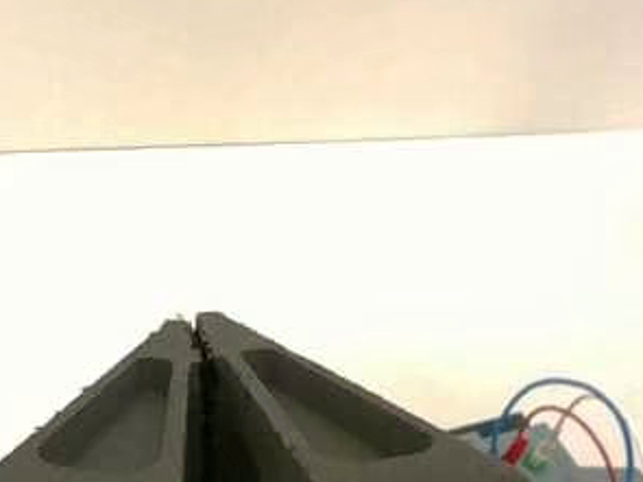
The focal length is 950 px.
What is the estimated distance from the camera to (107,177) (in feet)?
2.48

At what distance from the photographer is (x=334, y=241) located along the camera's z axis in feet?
2.57

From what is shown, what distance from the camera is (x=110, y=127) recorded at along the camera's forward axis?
0.77 meters

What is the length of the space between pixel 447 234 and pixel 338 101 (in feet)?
0.48

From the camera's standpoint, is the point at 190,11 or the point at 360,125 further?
the point at 360,125

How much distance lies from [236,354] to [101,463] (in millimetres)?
36

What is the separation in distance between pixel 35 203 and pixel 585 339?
439 millimetres

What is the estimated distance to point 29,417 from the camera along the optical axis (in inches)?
22.86

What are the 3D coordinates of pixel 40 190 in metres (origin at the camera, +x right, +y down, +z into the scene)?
(-0.222, -0.039, 0.721)

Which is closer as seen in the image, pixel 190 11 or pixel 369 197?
pixel 190 11

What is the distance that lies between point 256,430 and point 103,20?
2.080 feet

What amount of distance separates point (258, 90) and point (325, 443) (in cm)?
72.0

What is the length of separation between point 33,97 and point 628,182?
56.8 centimetres

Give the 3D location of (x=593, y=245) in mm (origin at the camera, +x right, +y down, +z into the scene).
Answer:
(228, 2, 877)

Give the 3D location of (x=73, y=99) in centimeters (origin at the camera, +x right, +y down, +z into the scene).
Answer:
(-19.9, -11.4, 73.3)

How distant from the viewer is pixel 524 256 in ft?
2.75

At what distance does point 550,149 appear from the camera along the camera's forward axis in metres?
0.97

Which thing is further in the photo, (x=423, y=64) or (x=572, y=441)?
(x=423, y=64)

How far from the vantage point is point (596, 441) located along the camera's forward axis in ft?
2.20

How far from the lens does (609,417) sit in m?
0.74

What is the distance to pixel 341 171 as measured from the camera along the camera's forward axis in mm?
847
